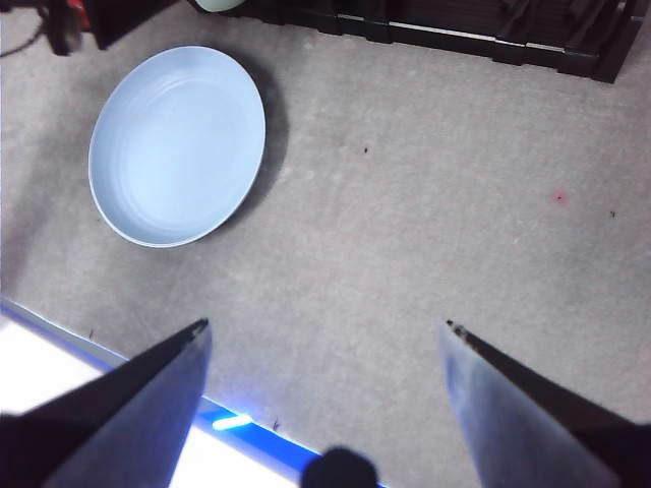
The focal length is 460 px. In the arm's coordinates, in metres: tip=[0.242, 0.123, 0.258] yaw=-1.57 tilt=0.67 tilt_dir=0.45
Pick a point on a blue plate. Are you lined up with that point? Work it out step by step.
Blue plate: at (177, 142)
Going straight down, the gripper lands at: (429, 341)
Offset right in the image ≈ -0.245 m
Offset up in the image ≈ 0.195 m
Image right, in the arm's axes = (cos(yaw), sin(yaw)) = (cos(-1.57), sin(-1.57)) = (0.001, -1.000)
Image up, in the arm's axes = (-sin(yaw), cos(yaw)) = (1.000, 0.001)
Move = offset right × image right + offset up × image up = -0.245 × (0.001, -1.000) + 0.195 × (1.000, 0.001) = (0.195, 0.245) m
New position = tip + move = (0.242, 0.123) + (0.195, 0.245) = (0.437, 0.368) m
Length of the move = √(0.195² + 0.245²) = 0.313 m
Lined up (within 0.02 m)? 0.313 ≥ 0.02, so no
